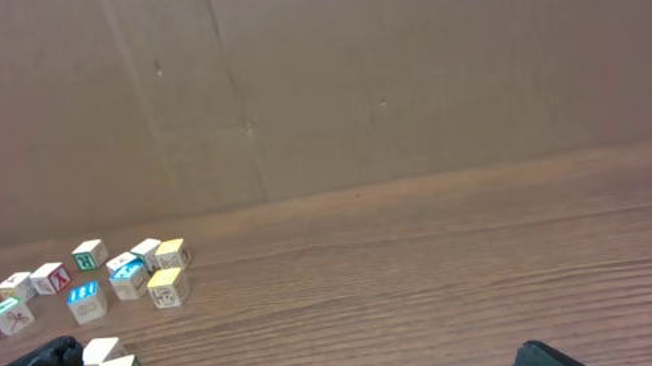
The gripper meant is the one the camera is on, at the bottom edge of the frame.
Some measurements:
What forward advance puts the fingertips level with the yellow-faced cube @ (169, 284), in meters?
0.302 meters

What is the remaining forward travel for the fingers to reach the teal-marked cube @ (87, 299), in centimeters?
30.9 centimeters

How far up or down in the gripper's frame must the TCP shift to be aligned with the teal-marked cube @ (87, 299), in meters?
down 0.218 meters

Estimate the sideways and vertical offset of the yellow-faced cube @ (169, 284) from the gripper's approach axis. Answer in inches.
left 5.8 inches and down 7.6 inches

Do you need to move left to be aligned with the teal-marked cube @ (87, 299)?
yes

